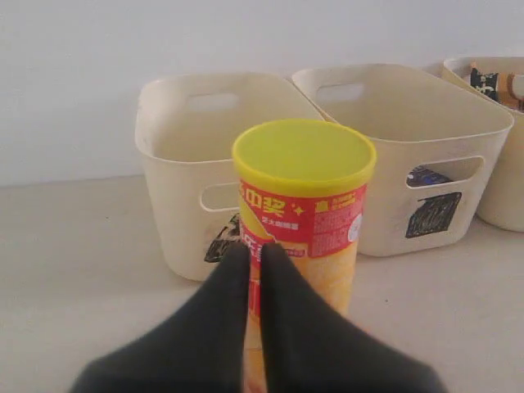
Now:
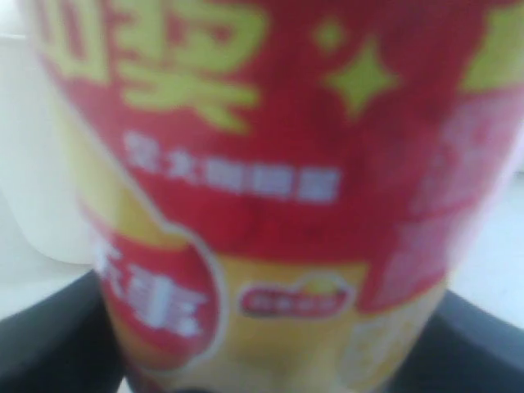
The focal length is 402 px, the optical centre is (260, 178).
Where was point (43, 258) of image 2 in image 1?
[178, 280]
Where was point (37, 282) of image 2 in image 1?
[175, 294]
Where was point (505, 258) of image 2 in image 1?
[488, 299]
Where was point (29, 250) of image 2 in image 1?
[170, 276]
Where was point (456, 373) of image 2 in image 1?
on the gripper
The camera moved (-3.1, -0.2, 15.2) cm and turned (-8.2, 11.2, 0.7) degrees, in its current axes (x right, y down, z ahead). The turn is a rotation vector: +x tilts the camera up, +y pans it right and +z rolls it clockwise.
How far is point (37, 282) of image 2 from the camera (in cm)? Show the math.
Same point in image 1: (175, 294)
Lens distortion: small
With the camera's turn undone = (175, 294) rotated by (8.2, -11.2, -0.7) degrees = (93, 240)
Disparity in x = 93 − 37 = 56 px
Pixels from centre = 93 − 260 = -167 px
Depth = (focal length × move right − pixels from centre × move ahead) / disparity = (402 × (-3.1) − (-167) × 15.2) / 56 = (-1246.2 − (-2538.4)) / 56 = 1292.2 / 56 = 23.1 cm
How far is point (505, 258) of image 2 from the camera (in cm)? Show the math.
Same point in image 1: (488, 299)
Lens distortion: small
With the camera's turn undone = (488, 299) rotated by (8.2, -11.2, -0.7) degrees = (389, 229)
Disparity in x = 389 − 505 = -116 px
Pixels from centre = 389 − 260 = 129 px
Depth = (focal length × move right − pixels from centre × move ahead) / disparity = (402 × (-3.1) − 129 × 15.2) / (-116) = (-1246.2 − 1960.8) / (-116) = -3207 / (-116) = 27.6 cm
